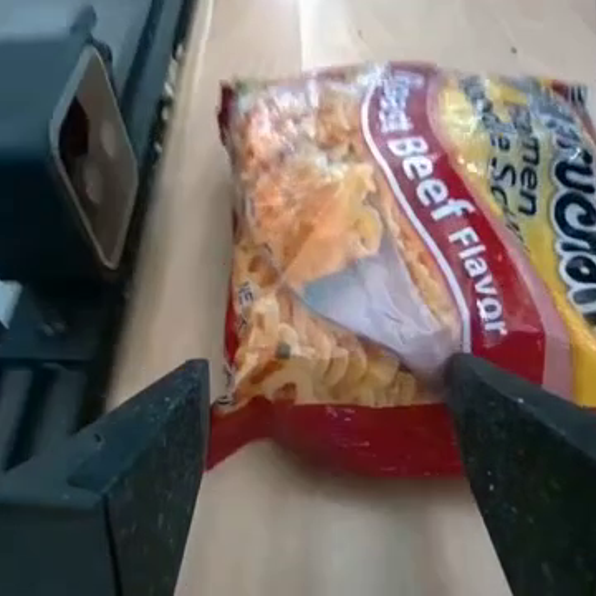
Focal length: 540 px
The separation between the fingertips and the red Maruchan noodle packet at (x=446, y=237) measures 4.0 centimetres.
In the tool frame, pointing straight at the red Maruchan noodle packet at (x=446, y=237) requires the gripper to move up.
